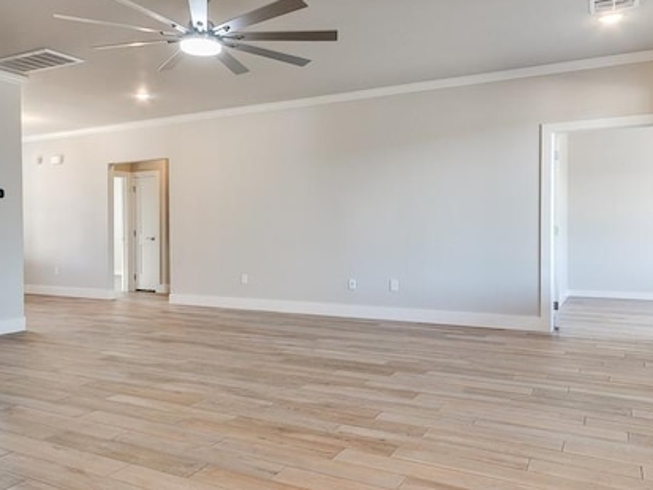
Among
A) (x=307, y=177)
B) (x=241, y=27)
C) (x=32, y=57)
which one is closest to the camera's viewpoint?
(x=241, y=27)

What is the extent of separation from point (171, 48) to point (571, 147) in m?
6.44

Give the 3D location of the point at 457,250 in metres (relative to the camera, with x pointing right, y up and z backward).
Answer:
(1.41, -0.04, -6.13)

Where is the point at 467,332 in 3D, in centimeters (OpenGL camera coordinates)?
(139, -86, -573)

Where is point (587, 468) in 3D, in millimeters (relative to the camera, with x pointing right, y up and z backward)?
(1166, -995, -2670)

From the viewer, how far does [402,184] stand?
6369 millimetres

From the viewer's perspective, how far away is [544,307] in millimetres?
5784

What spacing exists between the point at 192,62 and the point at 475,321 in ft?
13.0

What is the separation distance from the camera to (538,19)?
4284mm

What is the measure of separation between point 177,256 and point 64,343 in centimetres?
279

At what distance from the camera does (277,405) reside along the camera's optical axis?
350 centimetres

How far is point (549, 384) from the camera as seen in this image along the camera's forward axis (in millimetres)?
3963

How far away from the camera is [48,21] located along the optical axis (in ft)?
13.2

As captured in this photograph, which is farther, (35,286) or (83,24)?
(35,286)

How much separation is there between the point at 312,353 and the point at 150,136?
470 cm

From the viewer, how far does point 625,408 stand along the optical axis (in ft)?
11.5

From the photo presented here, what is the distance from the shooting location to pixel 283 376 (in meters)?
4.14

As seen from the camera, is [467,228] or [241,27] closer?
[241,27]

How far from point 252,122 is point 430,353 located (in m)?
3.93

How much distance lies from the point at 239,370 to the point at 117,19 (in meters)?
2.83

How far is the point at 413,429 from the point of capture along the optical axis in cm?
312

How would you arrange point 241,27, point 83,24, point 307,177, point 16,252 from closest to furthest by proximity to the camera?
point 241,27
point 83,24
point 16,252
point 307,177

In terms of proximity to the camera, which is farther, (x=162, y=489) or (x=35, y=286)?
(x=35, y=286)
